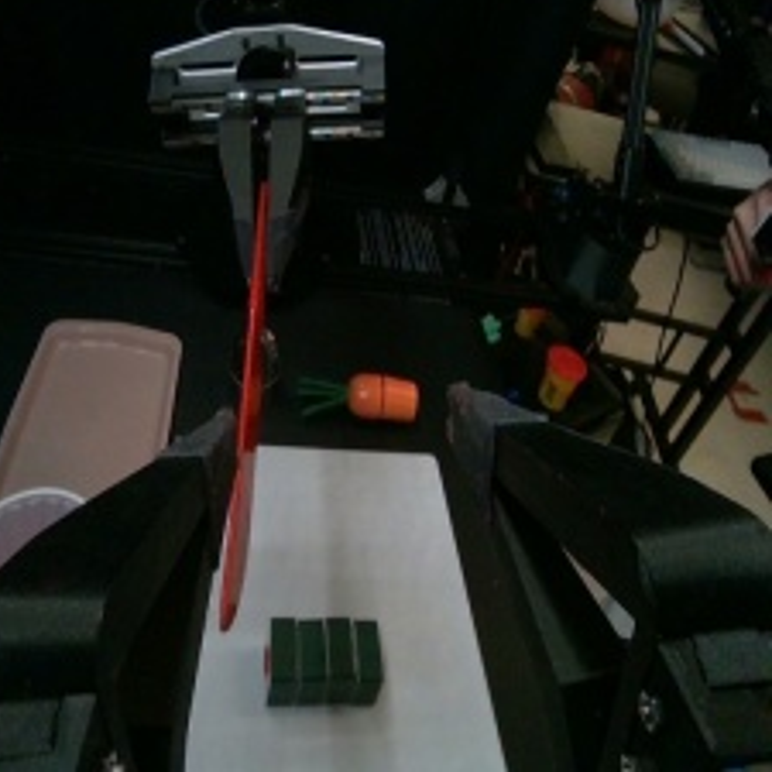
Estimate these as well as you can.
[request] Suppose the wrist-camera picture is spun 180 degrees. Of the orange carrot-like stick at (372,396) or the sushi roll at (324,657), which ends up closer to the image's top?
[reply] the sushi roll
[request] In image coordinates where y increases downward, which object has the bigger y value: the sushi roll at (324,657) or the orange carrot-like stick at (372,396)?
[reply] the sushi roll
